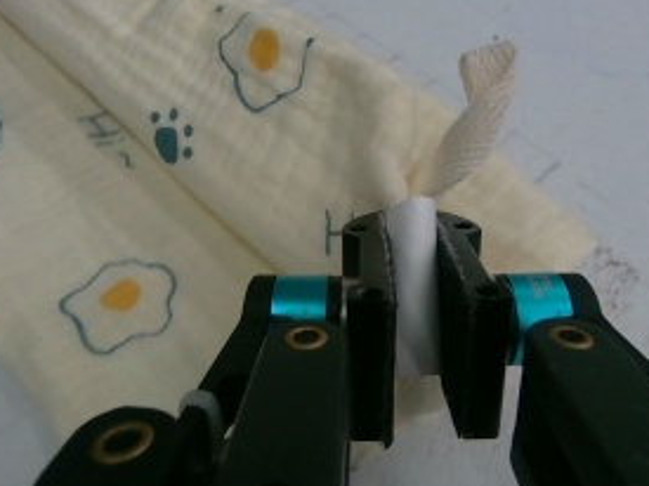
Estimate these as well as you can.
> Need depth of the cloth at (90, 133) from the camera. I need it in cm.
The cloth at (90, 133) sits about 17.6 cm away.
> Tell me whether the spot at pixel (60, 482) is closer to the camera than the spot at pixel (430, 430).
yes
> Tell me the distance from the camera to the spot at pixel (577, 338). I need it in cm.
I'd estimate 6.8 cm.
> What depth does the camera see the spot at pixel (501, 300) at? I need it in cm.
Its depth is about 7.3 cm.
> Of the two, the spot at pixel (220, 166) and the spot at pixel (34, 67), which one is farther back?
The spot at pixel (34, 67), by depth.
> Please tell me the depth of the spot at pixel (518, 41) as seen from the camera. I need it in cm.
Roughly 22.2 cm from the viewpoint.
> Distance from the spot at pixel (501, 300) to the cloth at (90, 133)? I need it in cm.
Straight line: 15.3 cm.
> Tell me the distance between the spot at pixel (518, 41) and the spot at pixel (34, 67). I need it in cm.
That's roughly 19.7 cm.
